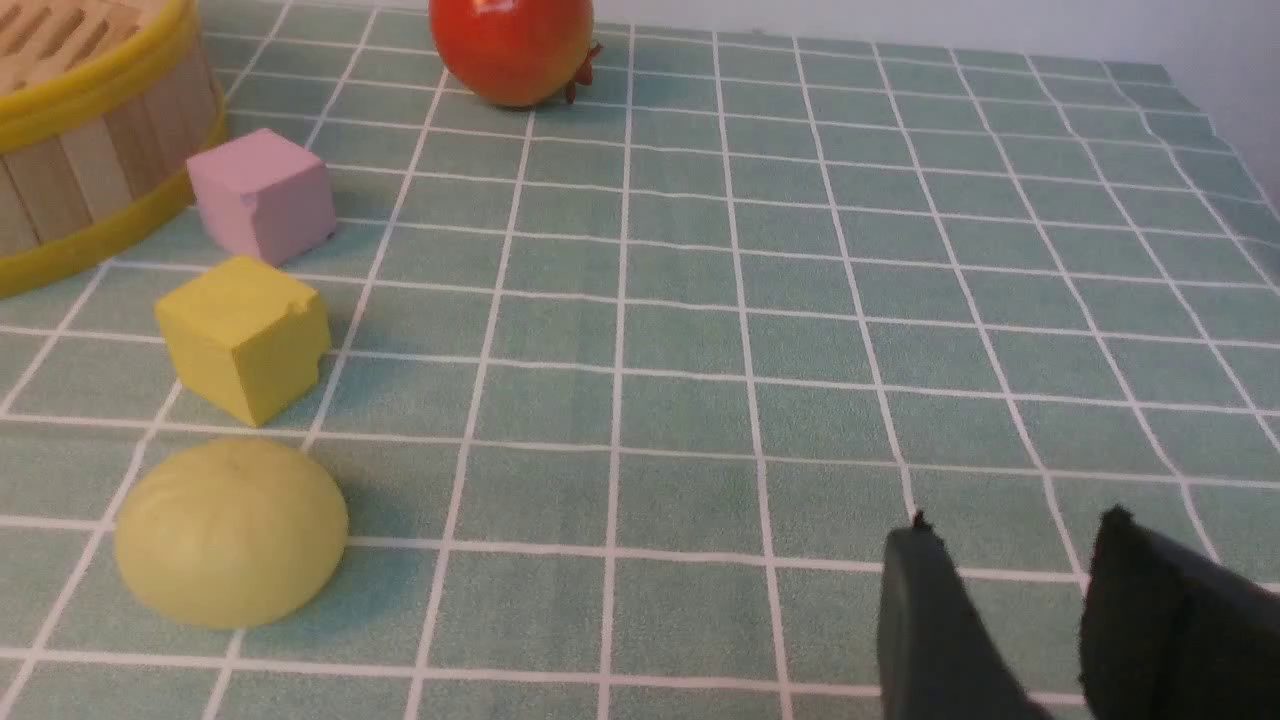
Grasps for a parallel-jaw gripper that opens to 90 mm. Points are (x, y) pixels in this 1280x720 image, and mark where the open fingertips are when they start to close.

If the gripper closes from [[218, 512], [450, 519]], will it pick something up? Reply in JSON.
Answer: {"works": false, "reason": "finger_hits_object"}

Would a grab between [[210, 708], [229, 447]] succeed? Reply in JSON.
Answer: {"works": true}

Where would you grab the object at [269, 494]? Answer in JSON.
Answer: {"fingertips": [[88, 617], [384, 505]]}

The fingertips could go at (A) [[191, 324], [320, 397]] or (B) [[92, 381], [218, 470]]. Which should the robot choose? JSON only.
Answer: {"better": "A", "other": "misses"}

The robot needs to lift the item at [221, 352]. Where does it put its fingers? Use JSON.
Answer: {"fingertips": [[151, 372], [350, 347]]}

